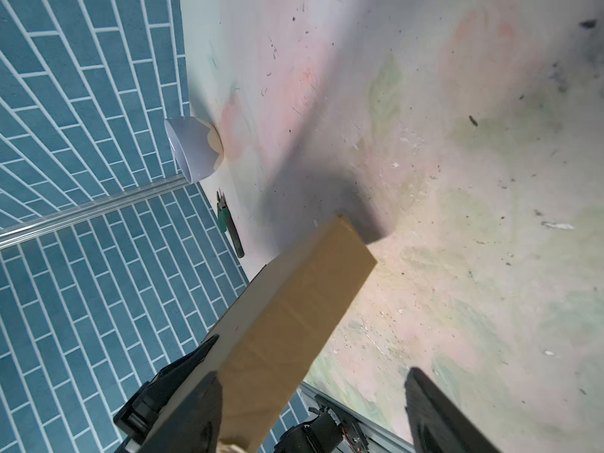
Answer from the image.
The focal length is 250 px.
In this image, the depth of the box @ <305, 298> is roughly 18.8 centimeters.
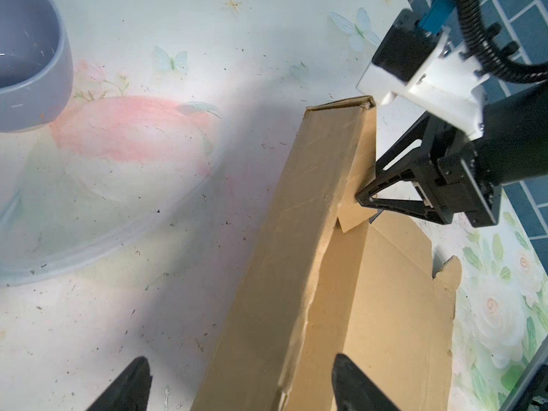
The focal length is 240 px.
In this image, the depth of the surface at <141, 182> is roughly 24.4 centimeters.
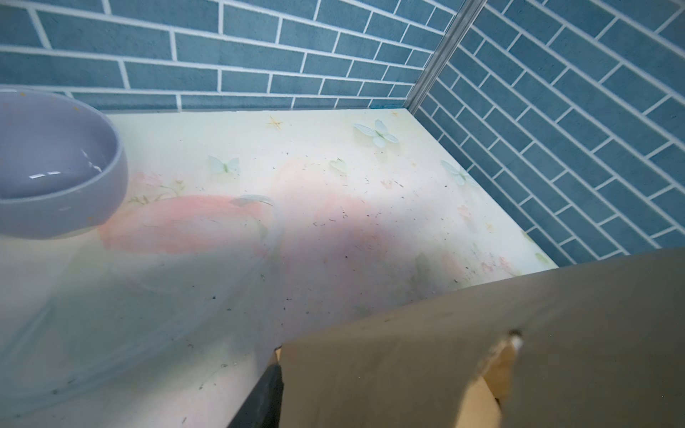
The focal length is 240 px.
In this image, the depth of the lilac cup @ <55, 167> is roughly 24.1 centimeters.
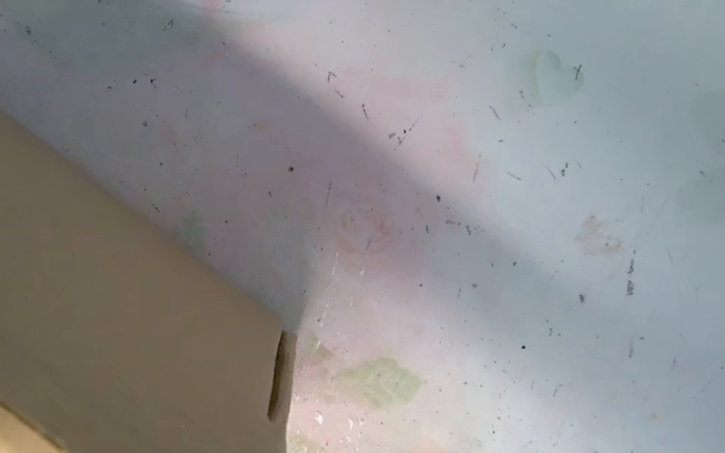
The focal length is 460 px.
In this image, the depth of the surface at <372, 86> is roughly 32.4 centimeters.
